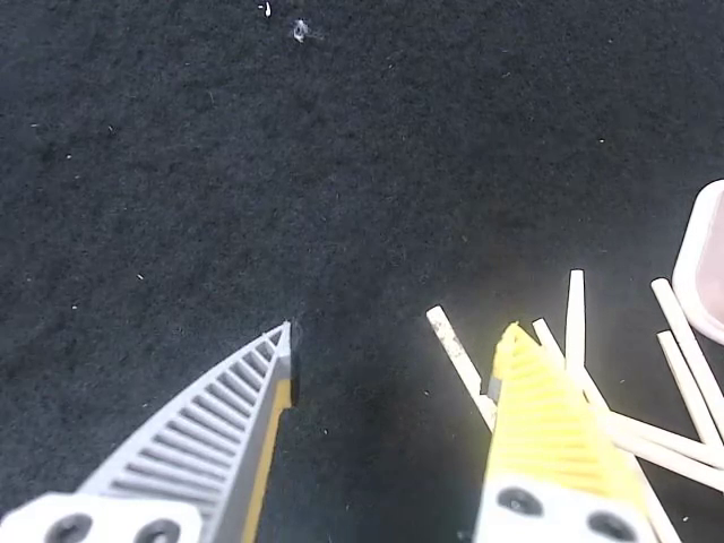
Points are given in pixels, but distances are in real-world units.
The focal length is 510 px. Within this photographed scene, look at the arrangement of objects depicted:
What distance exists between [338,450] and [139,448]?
85 millimetres

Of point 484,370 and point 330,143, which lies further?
point 330,143

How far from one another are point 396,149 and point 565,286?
0.270 feet

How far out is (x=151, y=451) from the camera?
0.286 feet

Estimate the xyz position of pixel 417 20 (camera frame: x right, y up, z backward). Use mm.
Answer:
(31, 109, -231)

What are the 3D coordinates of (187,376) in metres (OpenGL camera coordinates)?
(-0.052, -0.036, -0.165)

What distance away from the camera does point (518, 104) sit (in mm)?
219

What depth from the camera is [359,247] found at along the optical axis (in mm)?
188

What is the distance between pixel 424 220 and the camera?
194mm

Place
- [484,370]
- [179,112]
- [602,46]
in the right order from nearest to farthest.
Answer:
1. [484,370]
2. [179,112]
3. [602,46]

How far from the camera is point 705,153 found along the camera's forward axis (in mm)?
220

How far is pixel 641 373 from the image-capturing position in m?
0.18

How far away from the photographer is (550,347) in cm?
18.0

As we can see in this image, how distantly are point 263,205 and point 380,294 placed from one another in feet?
0.18

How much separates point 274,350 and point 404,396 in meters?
0.07

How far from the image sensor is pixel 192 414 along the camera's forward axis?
3.83 inches

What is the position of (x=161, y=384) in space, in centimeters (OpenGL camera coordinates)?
(-6.0, -3.8, -16.3)

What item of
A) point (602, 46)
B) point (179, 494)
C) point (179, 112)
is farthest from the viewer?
point (602, 46)

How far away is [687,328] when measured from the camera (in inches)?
7.40

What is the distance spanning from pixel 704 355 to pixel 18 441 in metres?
0.23

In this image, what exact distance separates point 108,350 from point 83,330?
1.1cm
